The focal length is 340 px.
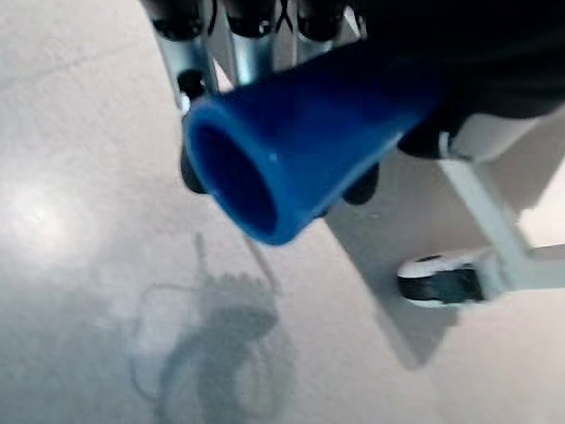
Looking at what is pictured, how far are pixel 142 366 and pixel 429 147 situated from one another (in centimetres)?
38.1

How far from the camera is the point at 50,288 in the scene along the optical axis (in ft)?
1.186

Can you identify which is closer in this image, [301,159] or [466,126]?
[301,159]

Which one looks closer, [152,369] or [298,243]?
[152,369]

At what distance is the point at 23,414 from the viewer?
325 millimetres

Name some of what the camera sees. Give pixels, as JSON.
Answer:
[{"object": "bed caster", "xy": [439, 278]}, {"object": "blue handle", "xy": [294, 129]}, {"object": "pale bed leg", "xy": [508, 243]}]

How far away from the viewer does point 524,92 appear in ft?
0.232

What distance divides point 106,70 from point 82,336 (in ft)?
1.072

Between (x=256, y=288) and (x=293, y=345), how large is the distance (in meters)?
0.087

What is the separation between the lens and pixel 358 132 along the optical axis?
0.241 ft

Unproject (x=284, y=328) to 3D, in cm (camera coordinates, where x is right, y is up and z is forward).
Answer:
(0.3, -15.2, 43.1)

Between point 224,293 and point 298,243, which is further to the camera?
point 298,243

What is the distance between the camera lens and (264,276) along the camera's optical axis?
0.442 metres

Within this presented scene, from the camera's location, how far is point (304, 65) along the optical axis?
0.081m

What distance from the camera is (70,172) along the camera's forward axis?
402 millimetres

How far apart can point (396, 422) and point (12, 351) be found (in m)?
0.457

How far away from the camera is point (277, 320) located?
43.1 cm

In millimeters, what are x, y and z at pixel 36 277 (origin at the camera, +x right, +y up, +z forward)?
(-254, -68, 360)
